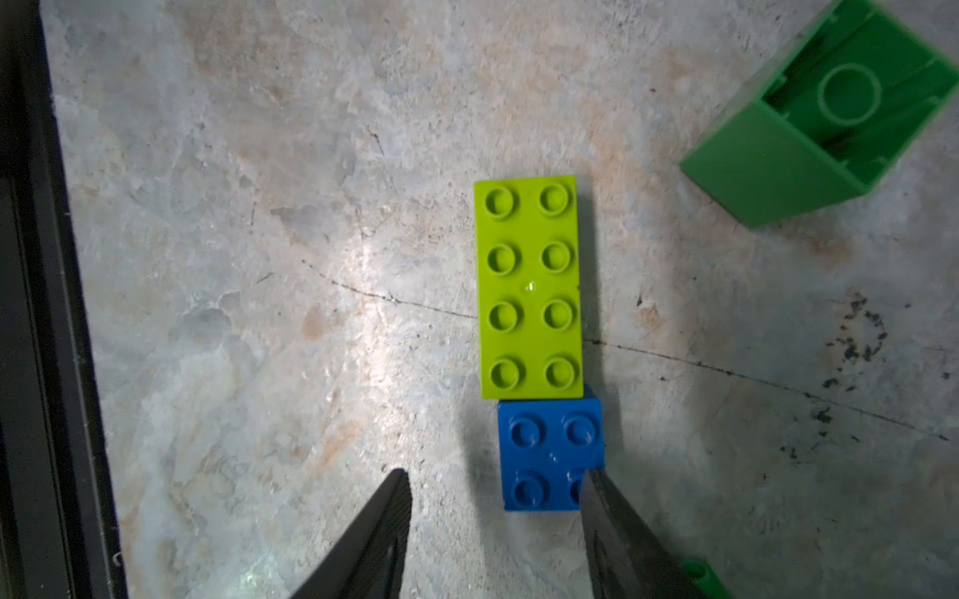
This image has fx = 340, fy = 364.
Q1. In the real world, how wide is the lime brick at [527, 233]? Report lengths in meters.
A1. 0.031m

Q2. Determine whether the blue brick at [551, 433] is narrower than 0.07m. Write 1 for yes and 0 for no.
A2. 1

